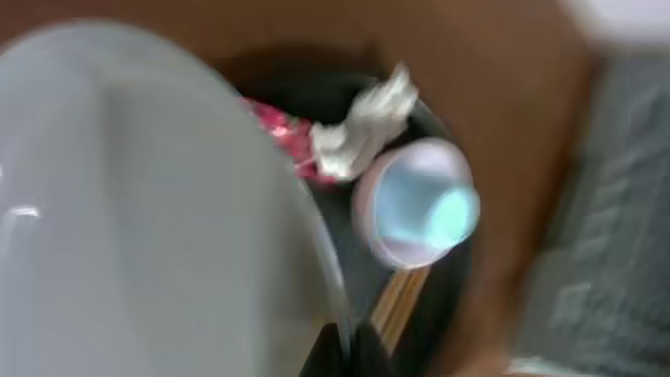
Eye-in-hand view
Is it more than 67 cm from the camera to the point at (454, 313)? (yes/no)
no
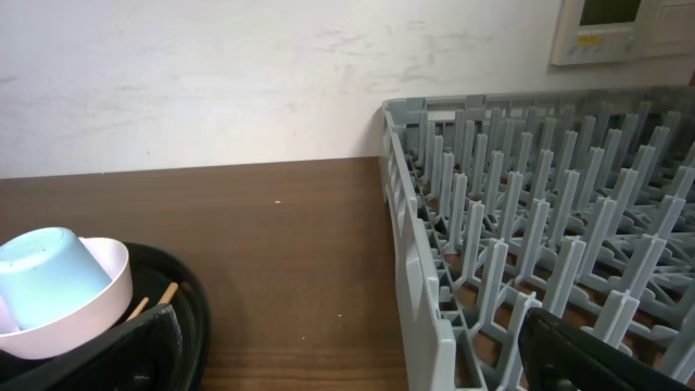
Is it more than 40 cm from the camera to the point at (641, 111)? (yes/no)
yes
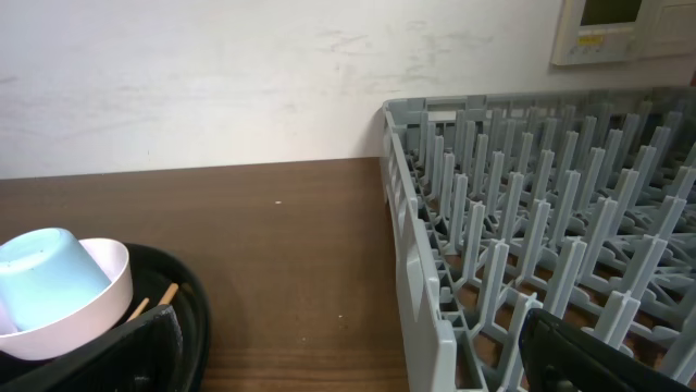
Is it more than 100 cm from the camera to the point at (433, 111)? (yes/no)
no
